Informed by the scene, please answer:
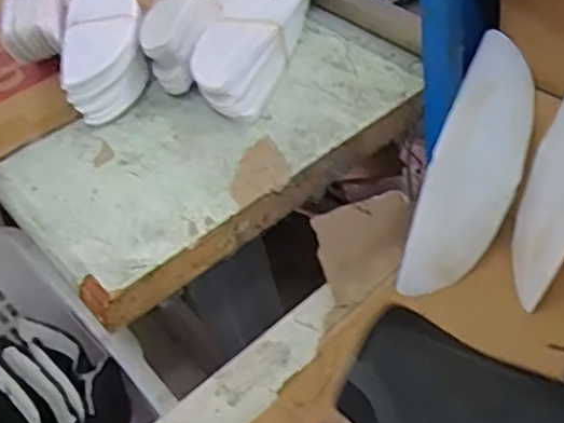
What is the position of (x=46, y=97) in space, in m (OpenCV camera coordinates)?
(-0.242, -0.119, 0.749)

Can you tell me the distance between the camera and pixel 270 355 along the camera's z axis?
1.853 feet

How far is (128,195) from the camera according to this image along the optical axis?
64.3cm

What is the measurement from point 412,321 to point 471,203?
232 millimetres

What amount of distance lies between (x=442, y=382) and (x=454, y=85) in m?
0.275

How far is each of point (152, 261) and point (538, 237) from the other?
313 millimetres

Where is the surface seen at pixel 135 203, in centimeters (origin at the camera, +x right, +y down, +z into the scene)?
(-12.9, -0.7, 63.2)

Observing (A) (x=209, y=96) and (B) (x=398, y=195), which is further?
(A) (x=209, y=96)

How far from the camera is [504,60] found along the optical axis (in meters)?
0.519

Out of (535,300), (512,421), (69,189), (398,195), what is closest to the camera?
(512,421)

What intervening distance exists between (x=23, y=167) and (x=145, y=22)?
193 mm

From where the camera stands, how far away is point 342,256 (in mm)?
586

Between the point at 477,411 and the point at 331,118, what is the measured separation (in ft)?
1.310

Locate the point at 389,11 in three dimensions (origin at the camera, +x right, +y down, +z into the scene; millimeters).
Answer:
(126, -234, 787)

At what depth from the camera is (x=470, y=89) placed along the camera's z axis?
530 mm

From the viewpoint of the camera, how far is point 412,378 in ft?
1.107

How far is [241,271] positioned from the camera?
946 mm

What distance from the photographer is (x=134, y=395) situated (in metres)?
0.718

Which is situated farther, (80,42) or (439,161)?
(80,42)

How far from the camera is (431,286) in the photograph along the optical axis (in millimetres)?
570

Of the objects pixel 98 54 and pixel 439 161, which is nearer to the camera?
pixel 439 161

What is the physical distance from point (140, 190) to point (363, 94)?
0.236 meters

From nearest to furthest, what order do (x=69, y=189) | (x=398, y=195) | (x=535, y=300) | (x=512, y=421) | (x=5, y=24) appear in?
(x=512, y=421) → (x=535, y=300) → (x=398, y=195) → (x=69, y=189) → (x=5, y=24)
